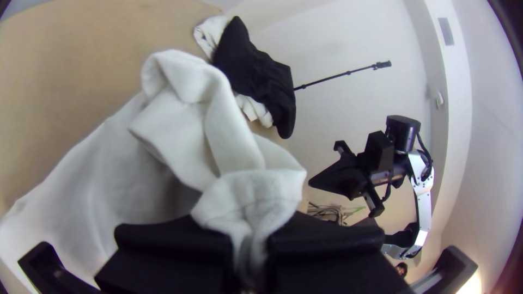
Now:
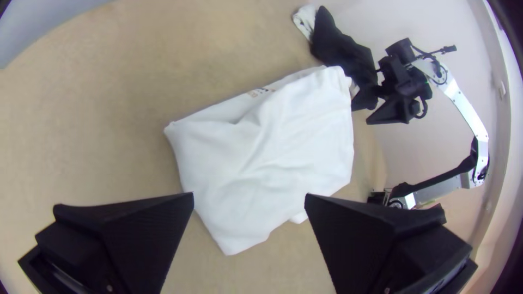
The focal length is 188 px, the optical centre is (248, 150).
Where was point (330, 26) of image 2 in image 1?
[242, 41]
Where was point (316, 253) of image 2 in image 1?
out of view
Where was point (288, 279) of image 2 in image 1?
out of view
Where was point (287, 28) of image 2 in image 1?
[183, 44]
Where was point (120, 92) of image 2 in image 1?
out of view
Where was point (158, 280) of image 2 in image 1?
on the gripper
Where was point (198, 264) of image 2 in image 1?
out of view
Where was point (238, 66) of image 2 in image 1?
[94, 108]
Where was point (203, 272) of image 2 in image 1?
out of view
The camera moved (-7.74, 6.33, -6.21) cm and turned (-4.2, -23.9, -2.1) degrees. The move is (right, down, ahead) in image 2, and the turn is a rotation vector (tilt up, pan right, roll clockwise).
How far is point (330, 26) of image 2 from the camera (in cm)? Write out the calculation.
In image 1: (242, 41)
Lens distortion: too large to triangulate
Estimated depth ≈ 37.1 cm
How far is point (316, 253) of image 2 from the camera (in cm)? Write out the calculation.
In image 1: out of view, so can't triangulate
Estimated depth ≈ 30.7 cm
